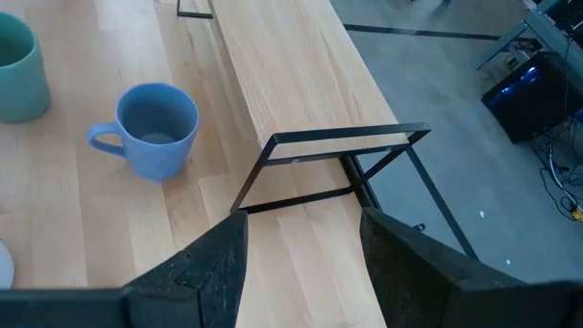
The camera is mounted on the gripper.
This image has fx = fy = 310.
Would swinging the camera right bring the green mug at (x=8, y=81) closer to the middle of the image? No
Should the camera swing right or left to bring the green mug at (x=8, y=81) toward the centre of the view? Left
